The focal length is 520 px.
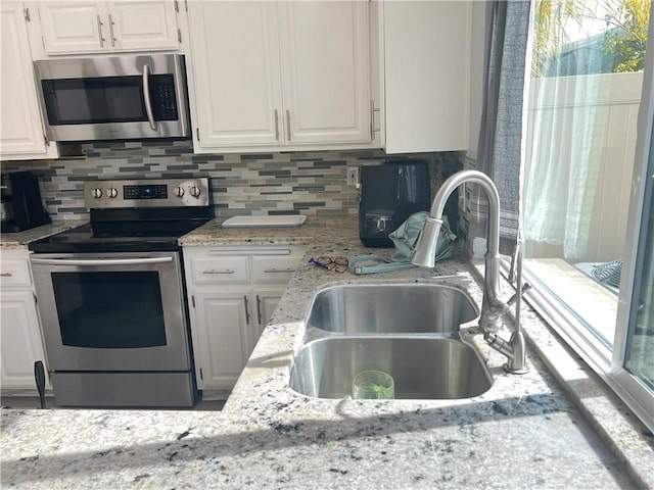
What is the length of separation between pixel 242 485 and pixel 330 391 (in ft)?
2.29

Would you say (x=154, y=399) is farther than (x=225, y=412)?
Yes

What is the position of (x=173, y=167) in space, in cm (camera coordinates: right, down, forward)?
(-87, -44, 298)

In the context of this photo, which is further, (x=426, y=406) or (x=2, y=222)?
(x=2, y=222)

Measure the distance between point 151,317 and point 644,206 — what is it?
2.15m

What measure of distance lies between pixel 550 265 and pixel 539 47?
656mm

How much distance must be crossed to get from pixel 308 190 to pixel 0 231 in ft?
5.30

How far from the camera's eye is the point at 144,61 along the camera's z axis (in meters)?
2.47

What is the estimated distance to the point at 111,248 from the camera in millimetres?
2428

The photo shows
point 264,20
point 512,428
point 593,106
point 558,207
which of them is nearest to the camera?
point 512,428

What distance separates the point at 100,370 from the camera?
2580 mm

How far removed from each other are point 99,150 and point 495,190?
2550mm

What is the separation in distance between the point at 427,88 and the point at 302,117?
0.72 m

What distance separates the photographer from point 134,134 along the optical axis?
255 centimetres

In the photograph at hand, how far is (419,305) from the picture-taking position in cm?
175

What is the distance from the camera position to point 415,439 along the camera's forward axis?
0.87 metres

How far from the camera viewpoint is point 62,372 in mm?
2613

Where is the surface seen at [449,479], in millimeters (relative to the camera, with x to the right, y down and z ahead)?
(179, 343, 765)

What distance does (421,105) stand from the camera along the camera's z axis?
206cm

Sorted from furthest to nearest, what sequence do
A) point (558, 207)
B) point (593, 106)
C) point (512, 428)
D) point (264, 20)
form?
point (264, 20)
point (558, 207)
point (593, 106)
point (512, 428)

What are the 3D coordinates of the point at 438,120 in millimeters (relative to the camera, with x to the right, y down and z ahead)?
(442, -491, 2068)

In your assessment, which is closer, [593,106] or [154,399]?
[593,106]

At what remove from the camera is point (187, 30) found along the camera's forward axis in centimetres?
247
